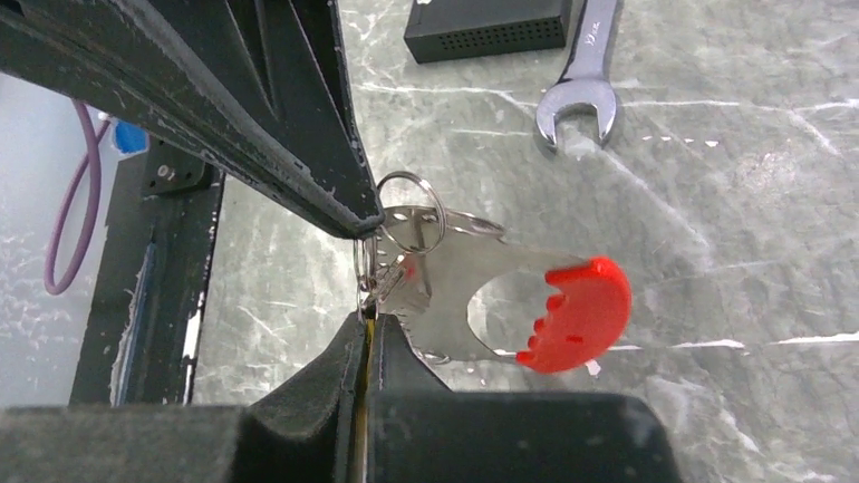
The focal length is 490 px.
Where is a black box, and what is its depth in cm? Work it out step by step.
Pixel: (456, 28)
Endpoints: (405, 31), (568, 31)
Size in pixels = 568 - 405 = 163 px
True size ~ 10.2 cm
Depth = focal length * true size / size in pixels = 490 * 10.2 / 163 = 30.7 cm
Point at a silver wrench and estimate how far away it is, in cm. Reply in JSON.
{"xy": [581, 89], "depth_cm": 27.1}
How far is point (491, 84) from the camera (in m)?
0.307
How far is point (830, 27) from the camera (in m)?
0.237
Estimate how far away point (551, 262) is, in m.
0.148
